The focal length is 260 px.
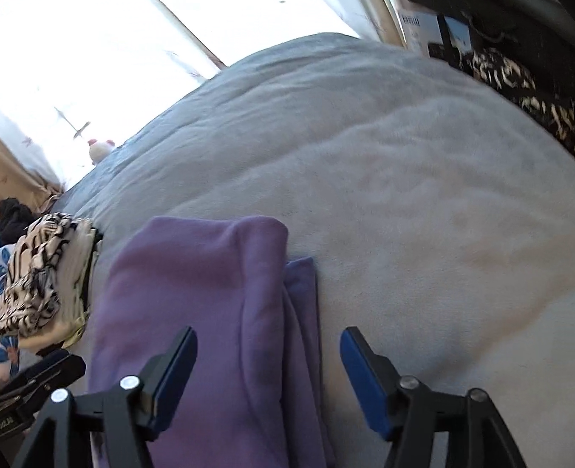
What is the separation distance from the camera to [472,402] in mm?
56

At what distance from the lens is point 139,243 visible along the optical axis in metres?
0.230

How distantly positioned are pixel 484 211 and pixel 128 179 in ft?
2.507

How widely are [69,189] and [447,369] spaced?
1.638 meters

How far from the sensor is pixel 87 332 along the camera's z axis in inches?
14.34

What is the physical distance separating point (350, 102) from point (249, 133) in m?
0.200

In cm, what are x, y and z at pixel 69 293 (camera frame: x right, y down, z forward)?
(-44.2, 10.9, 38.4)

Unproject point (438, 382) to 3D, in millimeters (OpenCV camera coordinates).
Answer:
(124, 112, 157)

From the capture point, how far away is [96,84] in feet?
2.703

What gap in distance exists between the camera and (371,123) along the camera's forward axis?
1.213ft

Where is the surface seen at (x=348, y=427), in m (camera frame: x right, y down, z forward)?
(0.053, 0.153, 0.164)

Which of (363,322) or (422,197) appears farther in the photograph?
(422,197)

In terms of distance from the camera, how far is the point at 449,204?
0.244m

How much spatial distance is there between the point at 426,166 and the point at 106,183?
922 millimetres

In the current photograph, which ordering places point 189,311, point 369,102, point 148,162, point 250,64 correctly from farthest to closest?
point 250,64 → point 148,162 → point 369,102 → point 189,311

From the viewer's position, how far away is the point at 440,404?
0.190 feet

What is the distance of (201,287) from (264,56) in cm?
87.0

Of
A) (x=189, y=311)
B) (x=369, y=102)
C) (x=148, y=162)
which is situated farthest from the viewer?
(x=148, y=162)

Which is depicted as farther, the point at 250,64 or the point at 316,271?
the point at 250,64

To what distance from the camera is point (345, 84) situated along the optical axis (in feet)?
1.500

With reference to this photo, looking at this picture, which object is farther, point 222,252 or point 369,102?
point 369,102

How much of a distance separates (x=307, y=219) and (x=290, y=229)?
2.3 cm

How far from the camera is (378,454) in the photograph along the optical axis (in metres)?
0.139
